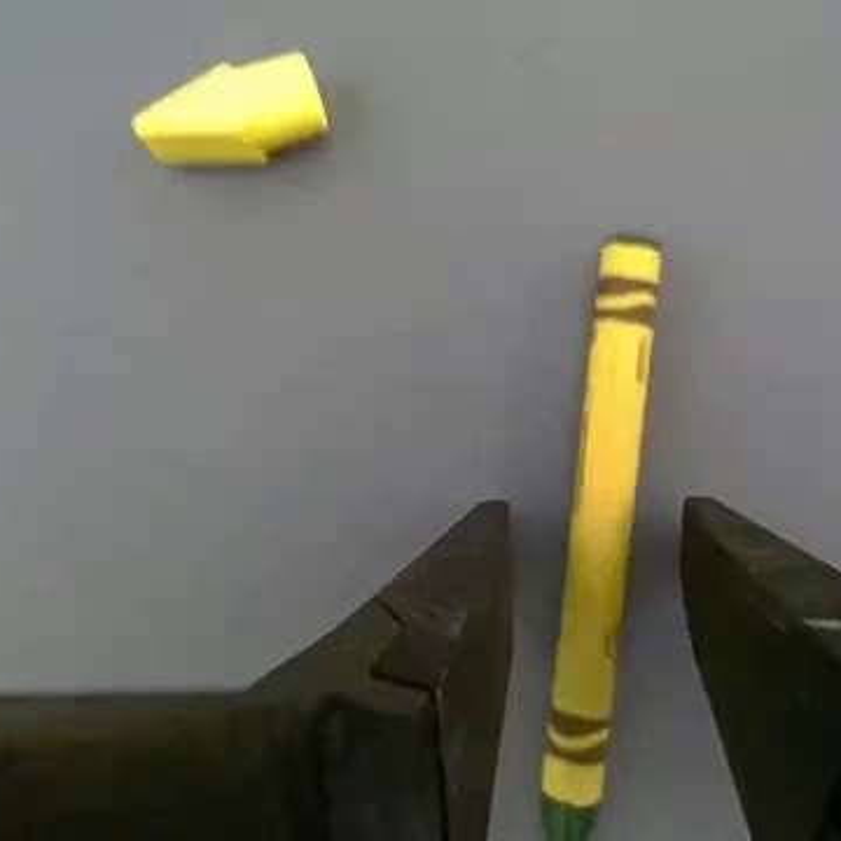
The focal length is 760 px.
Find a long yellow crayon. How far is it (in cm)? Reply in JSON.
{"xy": [615, 398], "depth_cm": 10.7}
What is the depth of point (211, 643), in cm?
10.8
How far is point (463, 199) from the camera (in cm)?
11.3
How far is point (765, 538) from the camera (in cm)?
9.0
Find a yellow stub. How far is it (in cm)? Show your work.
Position in the image: (232, 110)
Opposite edges: (151, 155), (317, 79)
Apparent span = √((317 − 151)² + (155 − 79)²) = 183 px
Physical span ≈ 2.6 cm
Distance from the camera = focal length × physical span ÷ apparent span = 760 × 2.6 ÷ 183 = 10.8 cm
